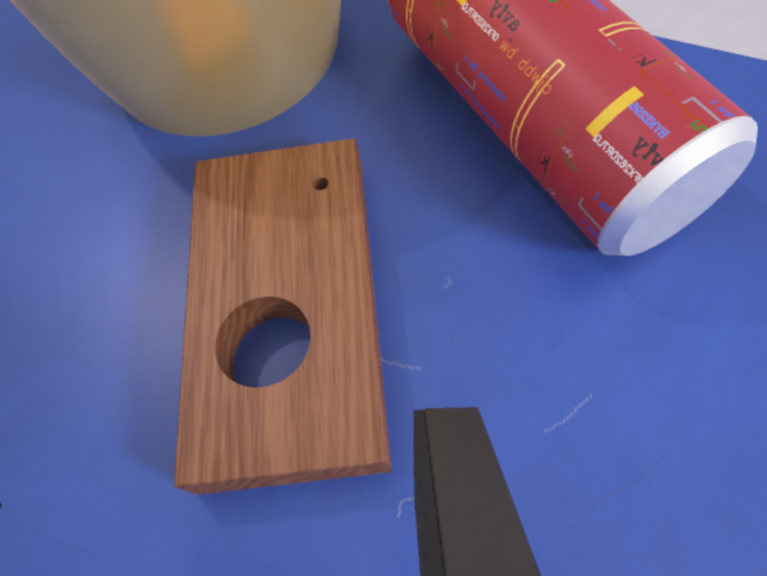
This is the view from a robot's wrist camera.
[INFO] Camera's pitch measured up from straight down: 27°
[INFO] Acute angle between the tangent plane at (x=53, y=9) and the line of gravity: 5°
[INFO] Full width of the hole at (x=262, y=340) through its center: 29 mm
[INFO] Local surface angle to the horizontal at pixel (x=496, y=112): 85°
